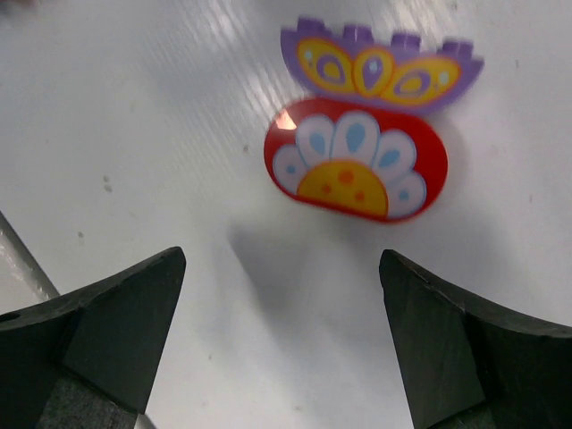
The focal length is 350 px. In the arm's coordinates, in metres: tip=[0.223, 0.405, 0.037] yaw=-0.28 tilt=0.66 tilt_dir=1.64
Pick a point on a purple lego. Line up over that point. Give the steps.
Purple lego: at (349, 67)
Going straight down, the gripper lands at: (293, 240)
Gap right in the image ≈ 0.028 m
Gap up in the image ≈ 0.073 m
Image right, in the arm's axes = (cos(yaw), sin(yaw)) = (cos(-0.28), sin(-0.28)) = (0.961, -0.276)
Image up, in the arm's axes = (-sin(yaw), cos(yaw)) = (0.276, 0.961)
Move = gap right × image right + gap up × image up = 0.028 × (0.961, -0.276) + 0.073 × (0.276, 0.961) = (0.047, 0.062) m
New position = tip + move = (0.223, 0.405) + (0.047, 0.062) = (0.270, 0.467) m
Distance to move = √(0.047² + 0.062²) = 0.078 m
Already lined up (within 0.02 m)? 0.078 ≥ 0.02, so no
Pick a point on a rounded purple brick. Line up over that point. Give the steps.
Rounded purple brick: at (412, 37)
Going straight down, the gripper lands at: (293, 240)
Gap right in the image ≈ 0.047 m
Gap up in the image ≈ 0.085 m
Image right, in the arm's axes = (cos(yaw), sin(yaw)) = (cos(-0.28), sin(-0.28)) = (0.961, -0.276)
Image up, in the arm's axes = (-sin(yaw), cos(yaw)) = (0.276, 0.961)
Move = gap right × image right + gap up × image up = 0.047 × (0.961, -0.276) + 0.085 × (0.276, 0.961) = (0.069, 0.069) m
New position = tip + move = (0.223, 0.405) + (0.069, 0.069) = (0.292, 0.474) m
Distance to move = √(0.069² + 0.069²) = 0.098 m
Already lined up (within 0.02 m)? 0.098 ≥ 0.02, so no
